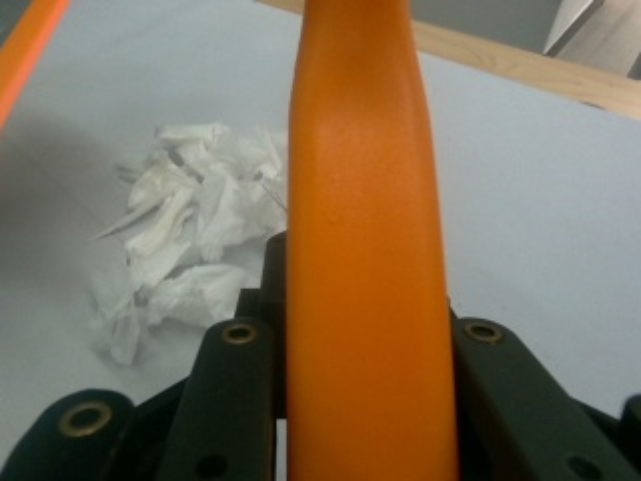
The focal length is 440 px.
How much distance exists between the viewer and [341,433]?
0.063 m

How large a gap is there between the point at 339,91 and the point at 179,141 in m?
0.216

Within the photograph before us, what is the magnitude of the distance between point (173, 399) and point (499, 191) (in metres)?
0.246

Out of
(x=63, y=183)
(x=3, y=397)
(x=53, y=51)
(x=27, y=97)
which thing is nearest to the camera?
(x=3, y=397)

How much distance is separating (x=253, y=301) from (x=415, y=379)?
0.135 feet

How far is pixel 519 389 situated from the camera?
0.212 feet

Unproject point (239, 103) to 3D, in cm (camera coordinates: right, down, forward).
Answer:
(-6.4, -10.7, 33.8)

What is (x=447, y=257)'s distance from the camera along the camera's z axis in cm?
23.9

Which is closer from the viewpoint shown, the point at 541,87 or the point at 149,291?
the point at 149,291

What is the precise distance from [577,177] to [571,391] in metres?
0.146

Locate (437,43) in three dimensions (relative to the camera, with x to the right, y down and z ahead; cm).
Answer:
(11.5, -19.5, 43.6)

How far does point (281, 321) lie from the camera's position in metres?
0.086

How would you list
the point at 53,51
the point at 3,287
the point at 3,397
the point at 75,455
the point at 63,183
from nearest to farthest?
1. the point at 75,455
2. the point at 3,397
3. the point at 3,287
4. the point at 63,183
5. the point at 53,51

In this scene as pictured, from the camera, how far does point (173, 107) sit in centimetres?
33.6

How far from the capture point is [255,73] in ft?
1.204

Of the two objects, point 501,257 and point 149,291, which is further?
point 501,257

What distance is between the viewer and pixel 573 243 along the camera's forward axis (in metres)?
0.243

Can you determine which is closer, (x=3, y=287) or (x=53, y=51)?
(x=3, y=287)

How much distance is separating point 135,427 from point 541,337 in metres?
0.194

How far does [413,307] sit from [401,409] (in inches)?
0.60

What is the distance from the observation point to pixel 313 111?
0.078 meters

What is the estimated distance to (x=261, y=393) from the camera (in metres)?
0.062

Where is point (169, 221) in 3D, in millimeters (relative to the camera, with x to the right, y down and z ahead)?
(-86, -11, 242)
